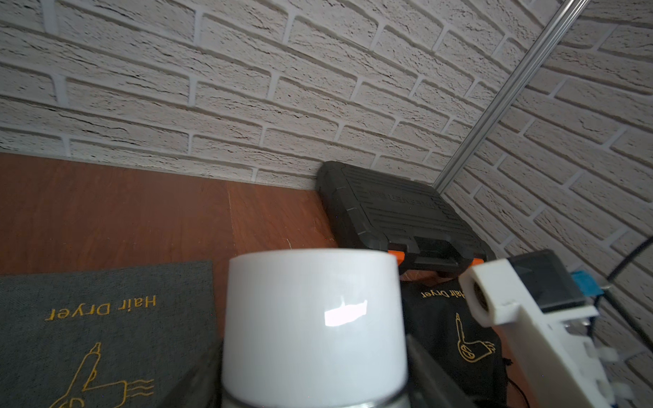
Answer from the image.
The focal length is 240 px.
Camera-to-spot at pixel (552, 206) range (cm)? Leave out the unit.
57.9
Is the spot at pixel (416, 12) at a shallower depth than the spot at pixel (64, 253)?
no
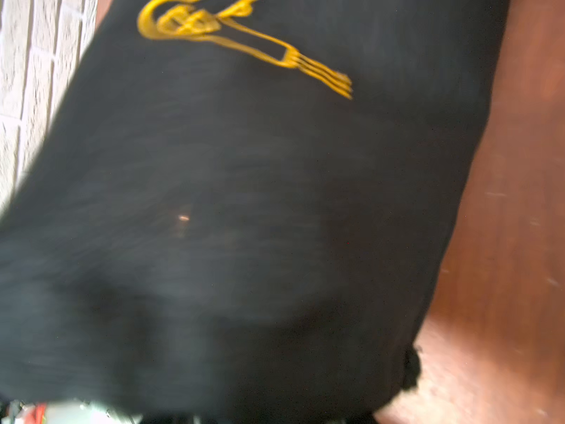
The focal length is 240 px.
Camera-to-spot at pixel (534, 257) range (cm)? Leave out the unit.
11.1
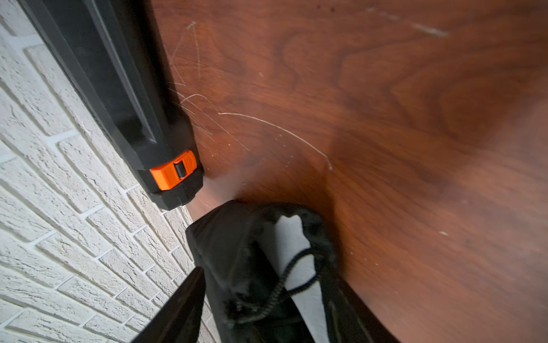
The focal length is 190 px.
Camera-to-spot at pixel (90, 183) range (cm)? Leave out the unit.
42.5
